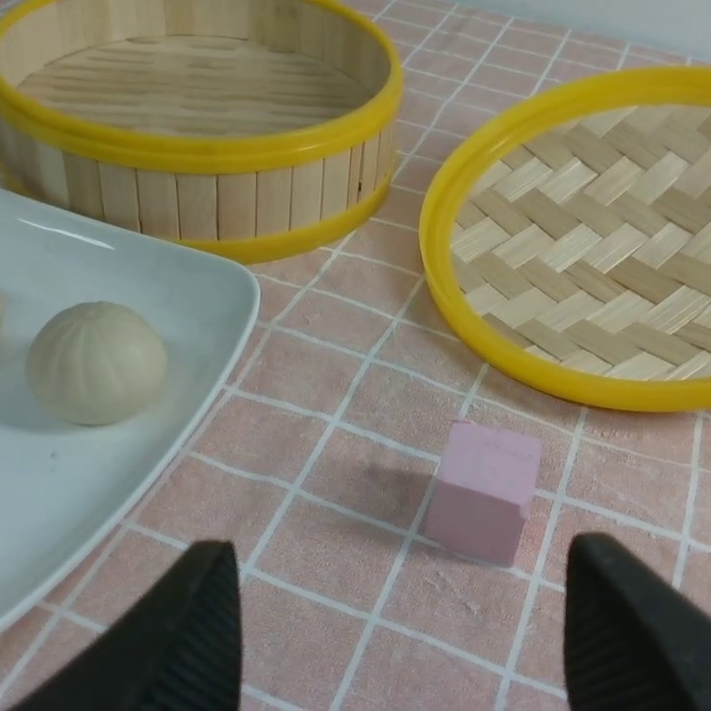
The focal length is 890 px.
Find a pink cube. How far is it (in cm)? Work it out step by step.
Position in the image: (488, 467)
Endpoints: (465, 555), (500, 429)
Apparent span = √((500 − 465)² + (555 − 429)²) = 131 px
Physical span ≈ 4.8 cm
Distance = focal length × physical span / apparent span = 890 × 4.8 / 131 = 32.6 cm
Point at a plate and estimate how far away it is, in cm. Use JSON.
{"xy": [668, 213], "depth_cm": 46.8}
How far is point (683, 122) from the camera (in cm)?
49.3
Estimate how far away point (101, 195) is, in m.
0.432
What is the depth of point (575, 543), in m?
0.115
